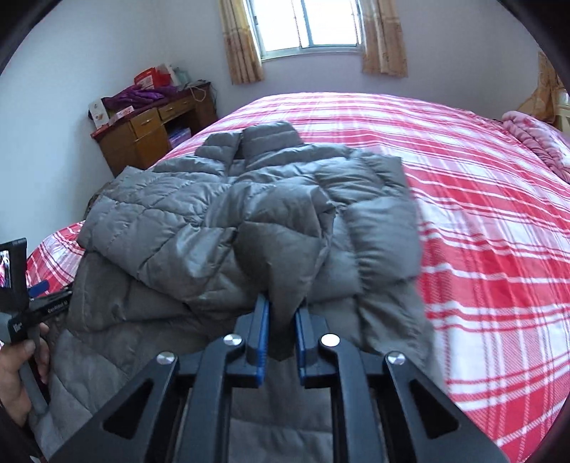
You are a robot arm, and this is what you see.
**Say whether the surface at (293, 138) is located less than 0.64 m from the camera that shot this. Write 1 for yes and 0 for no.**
1

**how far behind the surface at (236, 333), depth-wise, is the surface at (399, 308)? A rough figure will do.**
approximately 0.04 m

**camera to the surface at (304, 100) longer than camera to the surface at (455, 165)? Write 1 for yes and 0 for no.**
1

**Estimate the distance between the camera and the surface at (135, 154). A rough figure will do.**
approximately 1.22 m

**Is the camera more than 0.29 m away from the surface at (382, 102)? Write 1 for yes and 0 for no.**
1

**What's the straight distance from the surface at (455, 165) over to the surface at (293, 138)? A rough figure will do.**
approximately 0.30 m

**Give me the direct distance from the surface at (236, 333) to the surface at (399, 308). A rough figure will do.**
approximately 0.11 m

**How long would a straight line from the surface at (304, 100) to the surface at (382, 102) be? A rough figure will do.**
approximately 0.33 m

